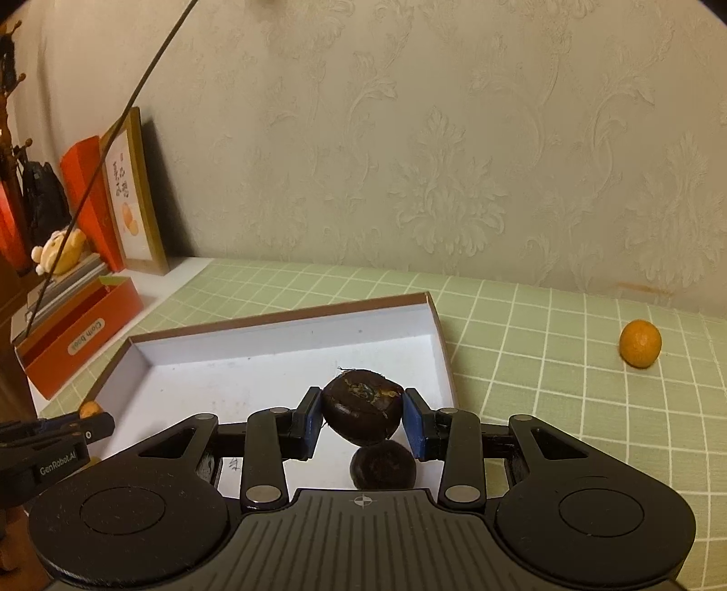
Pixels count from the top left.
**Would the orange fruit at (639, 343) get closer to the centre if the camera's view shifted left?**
no

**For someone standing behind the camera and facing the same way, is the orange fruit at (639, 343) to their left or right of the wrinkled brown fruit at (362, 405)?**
right

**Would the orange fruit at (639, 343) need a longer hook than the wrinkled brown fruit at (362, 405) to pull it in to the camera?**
yes

